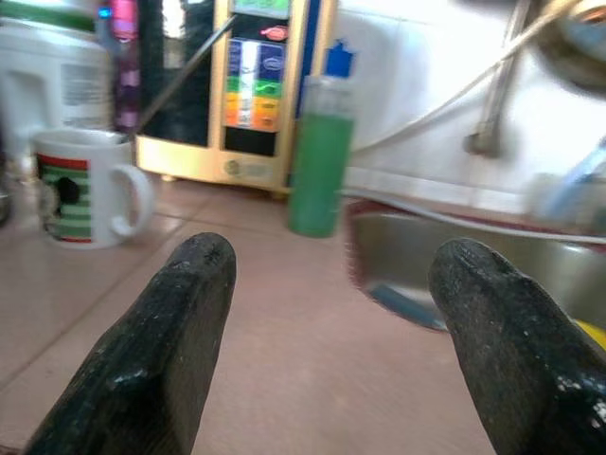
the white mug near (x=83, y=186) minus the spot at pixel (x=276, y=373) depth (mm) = 80
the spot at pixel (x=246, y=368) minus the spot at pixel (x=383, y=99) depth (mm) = -389
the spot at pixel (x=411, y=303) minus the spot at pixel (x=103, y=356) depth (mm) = 444
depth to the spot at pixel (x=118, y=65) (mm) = 521
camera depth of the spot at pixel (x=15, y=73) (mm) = 454
